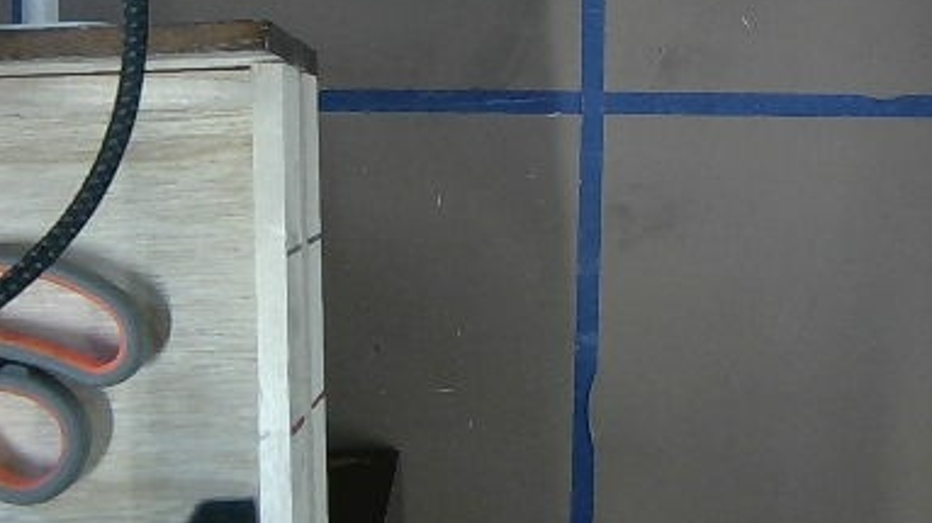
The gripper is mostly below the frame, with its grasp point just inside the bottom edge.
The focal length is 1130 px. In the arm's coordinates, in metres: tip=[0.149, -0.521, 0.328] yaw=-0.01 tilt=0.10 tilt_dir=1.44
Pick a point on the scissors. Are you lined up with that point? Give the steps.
Scissors: pixel (10, 400)
Where the gripper would land: (538, 234)
Offset right in the picture ≈ -0.177 m
Offset up in the picture ≈ -0.037 m
Picture right, in the arm's axes = (cos(yaw), sin(yaw)) = (cos(-0.01), sin(-0.01)) = (1.000, -0.010)
Picture up, in the arm's axes = (-sin(yaw), cos(yaw)) = (0.010, 1.000)
Move = offset right × picture right + offset up × picture up = -0.177 × (1.000, -0.010) + (-0.037) × (0.010, 1.000) = (-0.177, -0.035) m
New position = tip + move = (0.149, -0.521) + (-0.177, -0.035) = (-0.028, -0.556) m
Length of the move = √((-0.177)² + (-0.035)²) = 0.180 m
Lined up (within 0.02 m)? 0.180 ≥ 0.02, so no
